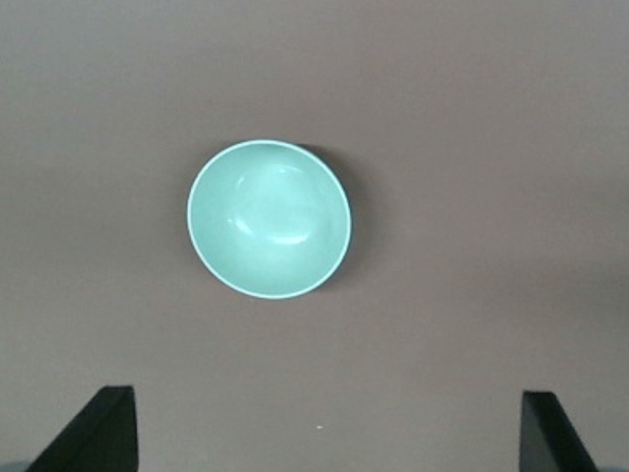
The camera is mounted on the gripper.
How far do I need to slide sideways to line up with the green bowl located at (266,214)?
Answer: 85 mm to the left
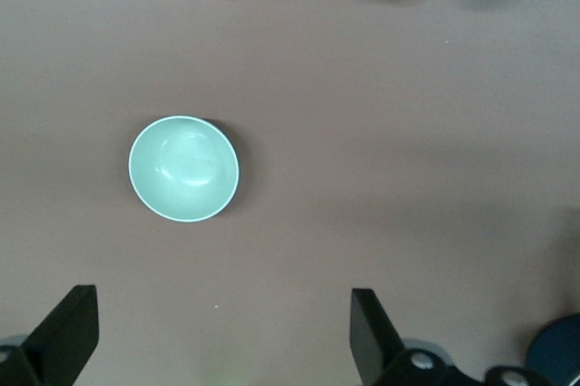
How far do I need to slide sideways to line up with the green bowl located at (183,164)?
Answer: 83 mm to the left
